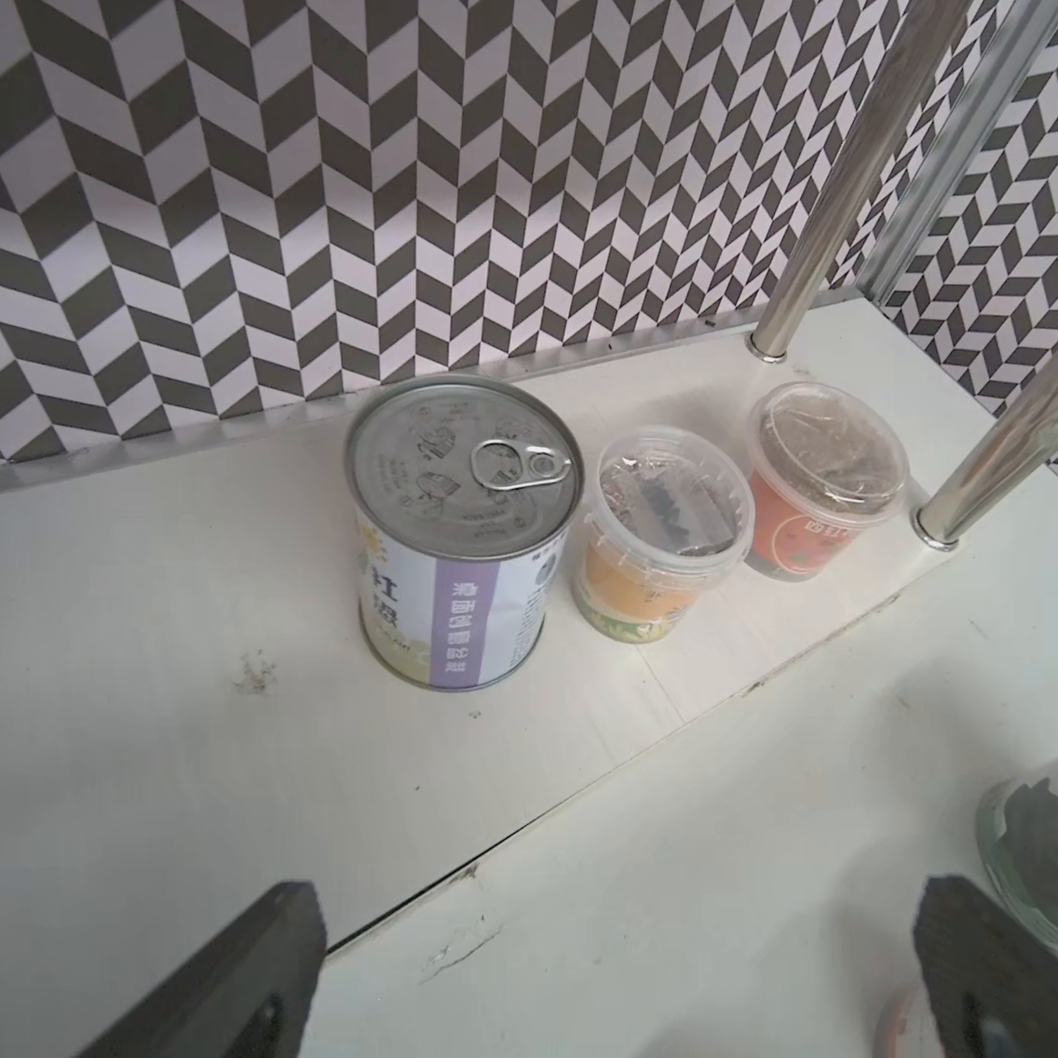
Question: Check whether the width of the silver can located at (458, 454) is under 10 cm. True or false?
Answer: True

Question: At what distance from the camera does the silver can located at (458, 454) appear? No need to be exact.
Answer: Approximately 20 cm

